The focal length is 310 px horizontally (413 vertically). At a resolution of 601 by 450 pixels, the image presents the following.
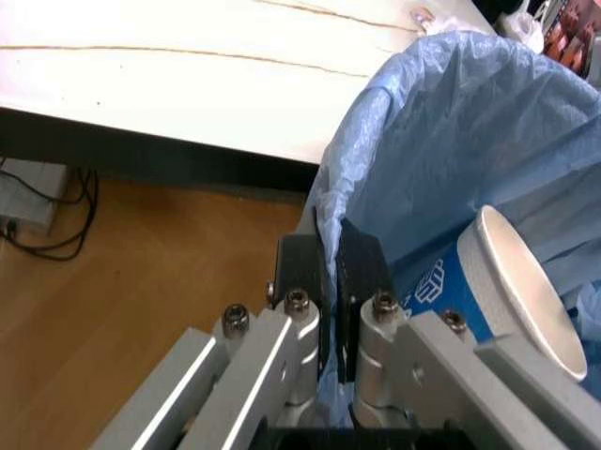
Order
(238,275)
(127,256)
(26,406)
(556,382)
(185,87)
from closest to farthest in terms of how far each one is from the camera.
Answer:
(556,382) → (185,87) → (26,406) → (127,256) → (238,275)

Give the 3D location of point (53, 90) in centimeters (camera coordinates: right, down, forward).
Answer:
(-12.8, -5.4, 15.9)

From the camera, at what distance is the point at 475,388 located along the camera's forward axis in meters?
0.061

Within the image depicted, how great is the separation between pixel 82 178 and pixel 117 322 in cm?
38.2

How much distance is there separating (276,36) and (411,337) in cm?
26.3

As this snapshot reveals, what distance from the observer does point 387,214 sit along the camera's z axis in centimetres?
19.1

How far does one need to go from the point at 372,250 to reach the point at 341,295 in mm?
19

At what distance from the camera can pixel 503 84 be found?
16.0cm

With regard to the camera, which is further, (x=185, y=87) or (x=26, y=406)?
(x=26, y=406)

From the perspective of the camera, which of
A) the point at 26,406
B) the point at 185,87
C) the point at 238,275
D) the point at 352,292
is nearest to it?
the point at 352,292

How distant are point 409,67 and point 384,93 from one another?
20 millimetres

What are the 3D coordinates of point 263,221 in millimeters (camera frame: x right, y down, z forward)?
(-131, -16, 1200)

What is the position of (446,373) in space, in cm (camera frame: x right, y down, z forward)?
(3.3, 2.4, 6.6)

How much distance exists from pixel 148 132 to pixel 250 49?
0.382ft

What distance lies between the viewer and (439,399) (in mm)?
69

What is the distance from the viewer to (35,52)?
6.47 inches

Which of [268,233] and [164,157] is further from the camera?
[268,233]

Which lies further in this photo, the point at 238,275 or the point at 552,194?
the point at 238,275

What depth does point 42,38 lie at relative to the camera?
0.170 meters

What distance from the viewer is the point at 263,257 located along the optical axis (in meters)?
1.128

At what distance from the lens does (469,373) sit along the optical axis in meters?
0.064

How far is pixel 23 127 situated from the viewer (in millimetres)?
157

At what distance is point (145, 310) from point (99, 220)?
10.40 inches
